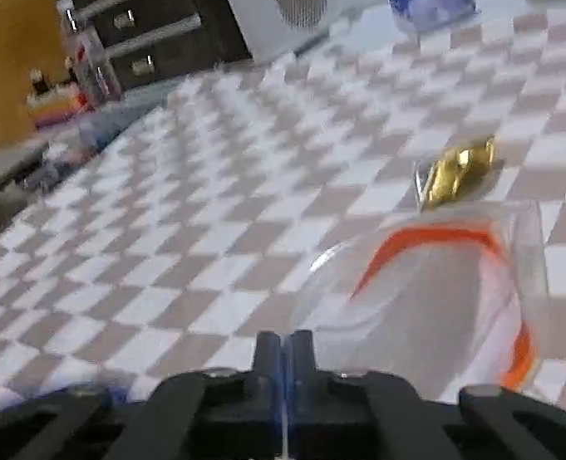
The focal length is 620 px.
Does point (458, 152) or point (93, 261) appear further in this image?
point (93, 261)

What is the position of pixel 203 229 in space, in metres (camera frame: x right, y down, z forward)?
(-0.063, 0.000, 0.490)

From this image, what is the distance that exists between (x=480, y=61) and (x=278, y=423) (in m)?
0.55

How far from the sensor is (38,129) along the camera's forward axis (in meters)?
1.30

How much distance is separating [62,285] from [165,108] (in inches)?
16.22

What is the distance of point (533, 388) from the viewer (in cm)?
22.8

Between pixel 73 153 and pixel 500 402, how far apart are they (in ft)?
3.36

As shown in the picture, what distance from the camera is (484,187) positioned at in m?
0.37

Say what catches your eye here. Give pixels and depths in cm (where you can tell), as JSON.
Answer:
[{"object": "clear plastic bag", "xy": [429, 297]}, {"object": "gold wrapper", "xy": [458, 168], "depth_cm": 36.3}]

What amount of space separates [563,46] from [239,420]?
1.749ft

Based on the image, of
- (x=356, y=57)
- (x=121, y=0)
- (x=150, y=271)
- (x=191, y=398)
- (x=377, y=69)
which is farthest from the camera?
(x=121, y=0)

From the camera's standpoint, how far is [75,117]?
118.1cm

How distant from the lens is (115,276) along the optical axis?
477 millimetres

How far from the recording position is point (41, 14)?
51.11 inches

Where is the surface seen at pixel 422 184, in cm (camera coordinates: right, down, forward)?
(8.7, -2.8, 38.1)

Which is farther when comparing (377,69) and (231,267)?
(377,69)

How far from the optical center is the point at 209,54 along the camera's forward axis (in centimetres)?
97.9

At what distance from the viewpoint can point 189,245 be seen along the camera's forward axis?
0.47m
